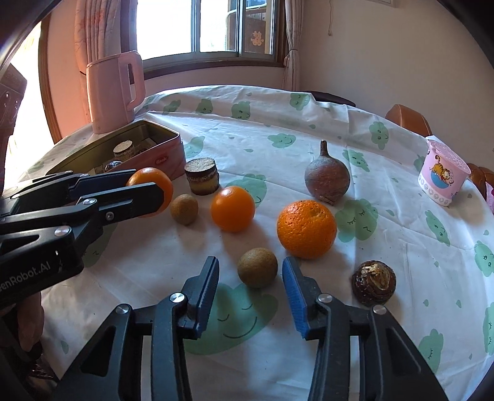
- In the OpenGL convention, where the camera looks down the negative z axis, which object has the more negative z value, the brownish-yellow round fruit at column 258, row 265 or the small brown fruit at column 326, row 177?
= the small brown fruit
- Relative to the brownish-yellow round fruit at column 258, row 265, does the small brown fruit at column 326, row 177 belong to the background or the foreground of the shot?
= the background
